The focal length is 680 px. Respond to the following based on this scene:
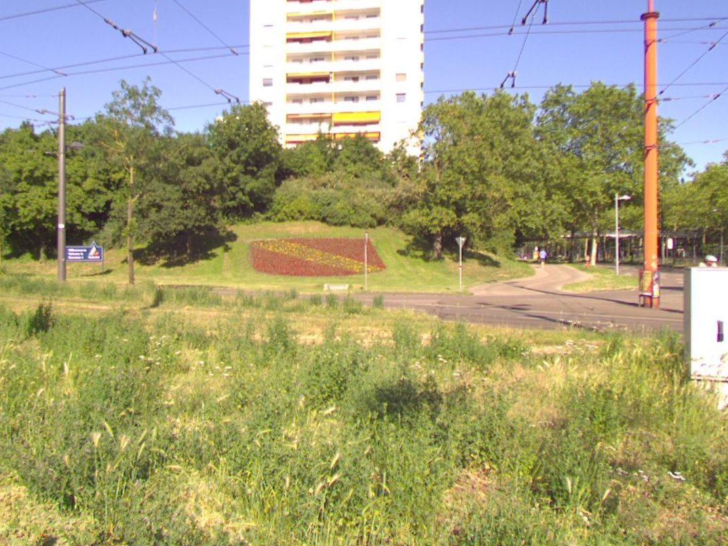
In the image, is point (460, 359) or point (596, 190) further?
point (596, 190)

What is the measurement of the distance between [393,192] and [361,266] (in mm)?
11086

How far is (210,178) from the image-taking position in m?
51.9

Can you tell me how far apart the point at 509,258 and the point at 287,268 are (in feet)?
96.3

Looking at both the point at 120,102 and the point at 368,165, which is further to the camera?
the point at 368,165

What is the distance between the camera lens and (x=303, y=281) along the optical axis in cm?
4132

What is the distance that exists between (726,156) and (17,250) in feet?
226

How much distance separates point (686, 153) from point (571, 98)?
12663 millimetres

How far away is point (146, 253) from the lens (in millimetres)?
49967

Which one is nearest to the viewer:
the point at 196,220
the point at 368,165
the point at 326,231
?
the point at 196,220

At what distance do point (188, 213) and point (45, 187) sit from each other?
15.9m

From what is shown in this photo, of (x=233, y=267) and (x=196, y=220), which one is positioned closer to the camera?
(x=196, y=220)

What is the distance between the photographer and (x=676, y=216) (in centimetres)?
8348

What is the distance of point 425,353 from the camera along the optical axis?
30.2ft

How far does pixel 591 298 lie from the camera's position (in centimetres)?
3009

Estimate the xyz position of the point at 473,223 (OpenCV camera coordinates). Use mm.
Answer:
(7218, -3228, 46112)

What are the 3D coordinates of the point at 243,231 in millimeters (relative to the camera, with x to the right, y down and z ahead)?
(-9446, -3143, 52431)

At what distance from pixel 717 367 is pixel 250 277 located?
37.3 meters

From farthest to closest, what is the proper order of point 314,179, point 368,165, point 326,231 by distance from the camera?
point 368,165, point 314,179, point 326,231

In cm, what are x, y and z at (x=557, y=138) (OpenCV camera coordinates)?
(2049, -1415, 7473)

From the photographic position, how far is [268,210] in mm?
53533

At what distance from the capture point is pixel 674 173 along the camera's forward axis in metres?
69.8

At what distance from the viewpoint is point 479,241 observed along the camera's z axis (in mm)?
51078
